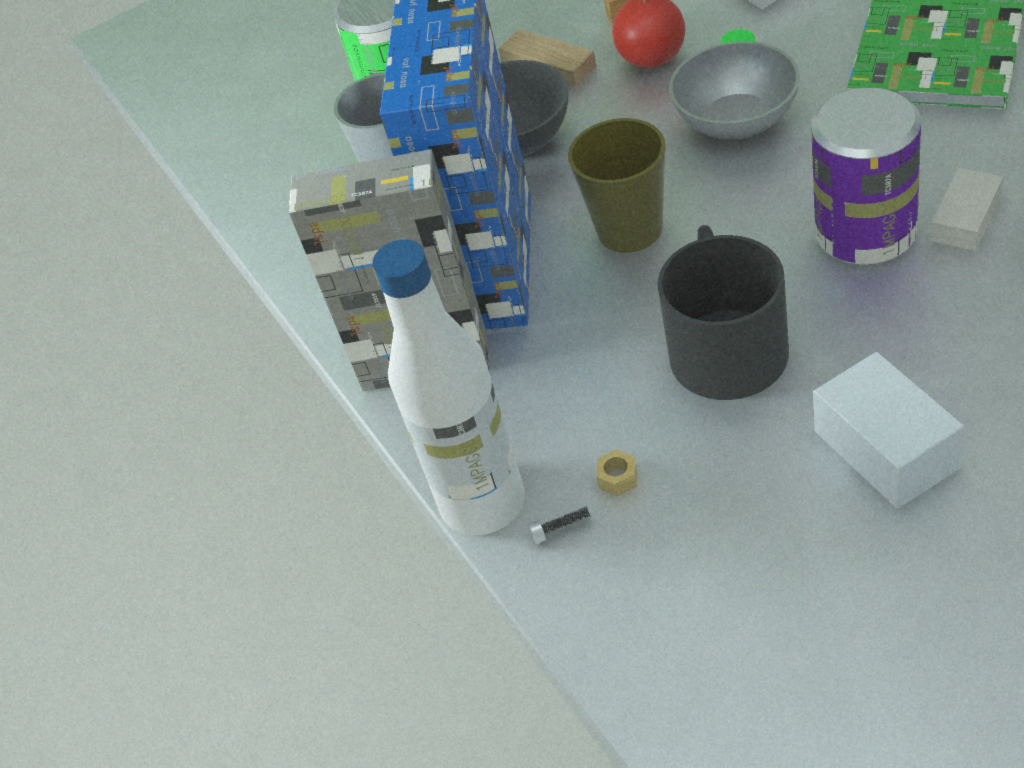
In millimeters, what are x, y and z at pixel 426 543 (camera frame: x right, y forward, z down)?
(-117, 1936, 219)

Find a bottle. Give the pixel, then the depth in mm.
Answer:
(447, 399), 840 mm

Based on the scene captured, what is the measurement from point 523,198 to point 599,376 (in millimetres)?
177

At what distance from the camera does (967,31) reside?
1168mm

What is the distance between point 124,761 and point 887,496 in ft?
4.05

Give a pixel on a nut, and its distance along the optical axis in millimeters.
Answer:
(615, 463), 952 millimeters

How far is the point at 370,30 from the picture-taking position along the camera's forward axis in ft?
3.82

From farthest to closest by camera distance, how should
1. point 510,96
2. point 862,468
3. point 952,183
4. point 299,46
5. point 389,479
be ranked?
point 389,479
point 299,46
point 510,96
point 952,183
point 862,468

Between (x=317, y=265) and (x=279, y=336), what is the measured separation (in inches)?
52.34

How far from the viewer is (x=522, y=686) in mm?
1764

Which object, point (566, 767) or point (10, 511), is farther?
point (10, 511)

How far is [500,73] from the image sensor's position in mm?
1056

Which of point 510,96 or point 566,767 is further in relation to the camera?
point 566,767

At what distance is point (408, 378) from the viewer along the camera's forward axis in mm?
837

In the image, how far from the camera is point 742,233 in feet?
3.55

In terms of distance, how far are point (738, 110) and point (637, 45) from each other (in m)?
0.11

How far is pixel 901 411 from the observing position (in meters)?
0.89

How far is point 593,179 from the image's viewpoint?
103.0 centimetres

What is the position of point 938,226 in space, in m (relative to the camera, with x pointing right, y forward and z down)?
(0.310, 1.025, -0.114)
